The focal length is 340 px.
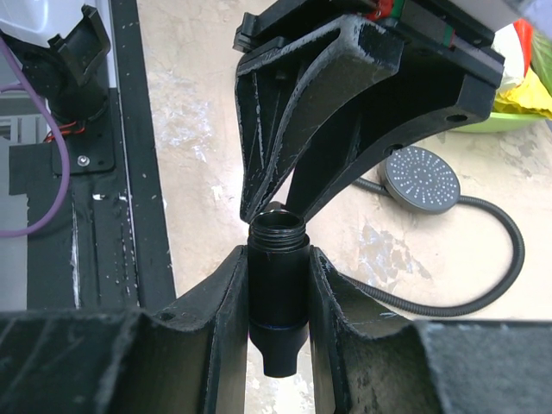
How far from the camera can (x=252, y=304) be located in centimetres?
12.6

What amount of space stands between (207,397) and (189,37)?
0.578m

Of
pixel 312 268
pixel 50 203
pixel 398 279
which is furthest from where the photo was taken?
pixel 398 279

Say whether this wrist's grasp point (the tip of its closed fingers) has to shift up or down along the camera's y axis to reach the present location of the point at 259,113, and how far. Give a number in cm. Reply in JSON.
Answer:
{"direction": "up", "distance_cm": 6.6}

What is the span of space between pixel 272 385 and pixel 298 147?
1.070 ft

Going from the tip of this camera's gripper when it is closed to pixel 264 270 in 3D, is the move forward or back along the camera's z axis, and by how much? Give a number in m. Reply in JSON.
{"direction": "back", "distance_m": 0.028}

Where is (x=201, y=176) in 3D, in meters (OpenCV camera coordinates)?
(-0.109, -0.048, 0.456)

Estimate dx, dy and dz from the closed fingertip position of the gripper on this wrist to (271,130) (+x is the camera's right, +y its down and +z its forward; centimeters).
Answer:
(-0.4, -5.8, 1.7)

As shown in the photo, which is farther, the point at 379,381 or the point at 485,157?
the point at 485,157

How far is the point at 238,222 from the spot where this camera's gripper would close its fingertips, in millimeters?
300

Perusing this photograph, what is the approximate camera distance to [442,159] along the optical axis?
514 mm

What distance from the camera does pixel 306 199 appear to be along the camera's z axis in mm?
186

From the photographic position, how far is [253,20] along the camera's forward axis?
16.2 centimetres

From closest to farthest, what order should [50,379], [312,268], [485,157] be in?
[50,379], [312,268], [485,157]

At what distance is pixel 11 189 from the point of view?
15.44 inches

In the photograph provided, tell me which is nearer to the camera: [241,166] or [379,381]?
[379,381]

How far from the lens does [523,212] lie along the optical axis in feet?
1.794

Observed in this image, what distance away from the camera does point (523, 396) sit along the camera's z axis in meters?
0.029

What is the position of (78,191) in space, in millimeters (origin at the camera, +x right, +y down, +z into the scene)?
(-249, -25, 409)

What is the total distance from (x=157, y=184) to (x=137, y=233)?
0.227 ft

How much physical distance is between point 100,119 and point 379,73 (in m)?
0.438

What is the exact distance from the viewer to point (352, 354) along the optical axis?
0.052m

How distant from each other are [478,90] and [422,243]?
40.0 cm

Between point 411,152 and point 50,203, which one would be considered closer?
point 50,203

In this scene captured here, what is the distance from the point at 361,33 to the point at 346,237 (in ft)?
1.266

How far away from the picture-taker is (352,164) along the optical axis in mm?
163

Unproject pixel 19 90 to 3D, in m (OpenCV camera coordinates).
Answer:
(-0.342, -0.158, 0.434)
